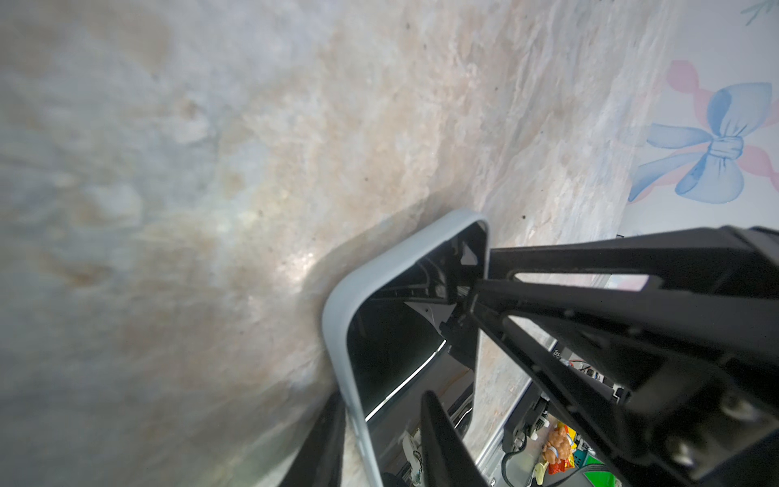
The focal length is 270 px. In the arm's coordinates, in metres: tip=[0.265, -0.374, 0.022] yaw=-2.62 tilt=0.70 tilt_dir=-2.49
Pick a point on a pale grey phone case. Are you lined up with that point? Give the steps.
Pale grey phone case: at (377, 272)
Going straight down, the gripper lands at: (374, 401)
Offset right in the picture ≈ 0.001 m
Offset up in the picture ≈ 0.047 m
Picture right, in the arm's axes = (cos(yaw), sin(yaw)) = (cos(-2.62), sin(-2.62)) = (-0.867, -0.498)
Picture up, in the arm's axes = (-sin(yaw), cos(yaw)) = (0.498, -0.867)
Move = offset right * picture right + offset up * picture up = 0.001 * (-0.867, -0.498) + 0.047 * (0.498, -0.867) = (0.023, -0.041) m
New position = tip + move = (0.265, -0.374) + (0.023, -0.041) = (0.288, -0.415) m
Length of the move = sqrt(0.023^2 + (-0.041)^2) = 0.047 m
Lined up (within 0.02 m)? 0.047 >= 0.02, so no
